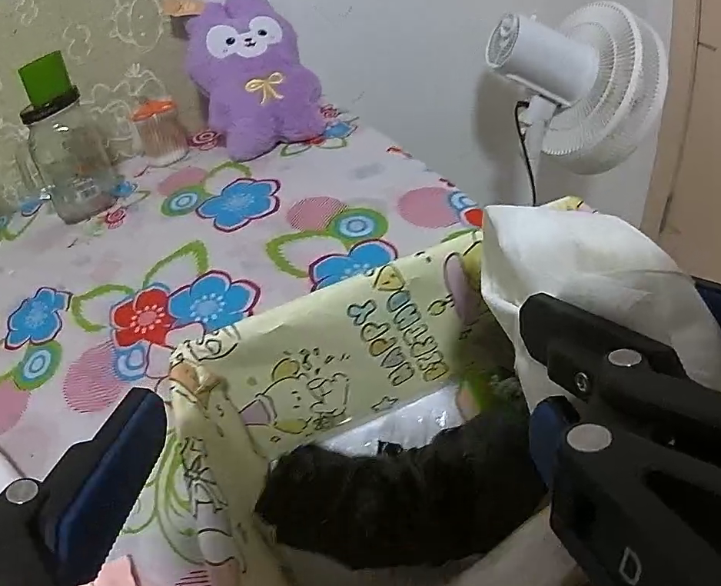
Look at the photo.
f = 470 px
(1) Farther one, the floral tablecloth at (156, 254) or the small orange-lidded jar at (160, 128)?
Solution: The small orange-lidded jar
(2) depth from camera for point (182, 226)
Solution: 42 centimeters
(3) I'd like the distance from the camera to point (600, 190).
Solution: 108 centimeters
